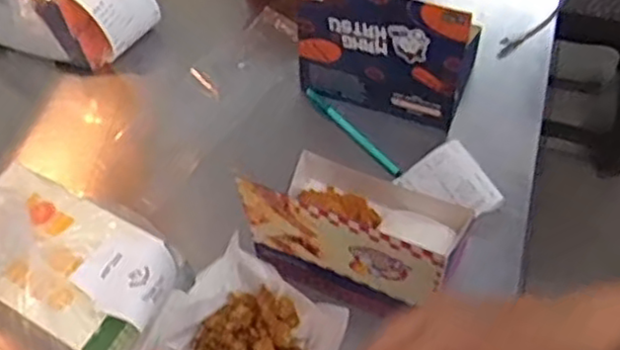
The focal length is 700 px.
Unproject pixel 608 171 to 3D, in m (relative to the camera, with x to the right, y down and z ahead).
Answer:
(0.687, -0.008, 1.620)

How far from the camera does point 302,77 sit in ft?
2.56

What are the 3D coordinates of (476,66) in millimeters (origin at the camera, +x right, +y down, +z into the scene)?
(190, -123, 800)

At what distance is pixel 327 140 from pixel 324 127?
0.054 ft

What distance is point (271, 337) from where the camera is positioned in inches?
23.37

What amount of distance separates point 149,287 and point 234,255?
0.10 m

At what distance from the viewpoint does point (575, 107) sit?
6.036 feet

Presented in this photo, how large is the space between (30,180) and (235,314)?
222 mm

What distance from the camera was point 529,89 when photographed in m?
0.80

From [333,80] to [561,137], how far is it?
951 mm

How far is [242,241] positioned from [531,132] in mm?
363

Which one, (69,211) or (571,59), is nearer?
(69,211)

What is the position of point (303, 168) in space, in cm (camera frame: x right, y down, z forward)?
(-0.7, -0.6, 70.1)

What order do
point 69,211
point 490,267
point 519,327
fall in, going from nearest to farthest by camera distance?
point 519,327 < point 69,211 < point 490,267

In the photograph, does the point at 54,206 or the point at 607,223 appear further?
the point at 607,223

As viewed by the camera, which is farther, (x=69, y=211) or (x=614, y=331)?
(x=69, y=211)

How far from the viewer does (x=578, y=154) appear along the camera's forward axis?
1.60m

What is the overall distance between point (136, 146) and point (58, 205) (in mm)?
173

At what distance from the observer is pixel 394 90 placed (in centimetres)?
73.4

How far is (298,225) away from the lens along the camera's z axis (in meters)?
0.57

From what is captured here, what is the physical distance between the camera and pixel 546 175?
1.67 meters

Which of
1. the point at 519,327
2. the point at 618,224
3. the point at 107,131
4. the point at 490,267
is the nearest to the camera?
the point at 519,327

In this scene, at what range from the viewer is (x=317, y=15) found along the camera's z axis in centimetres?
70.1
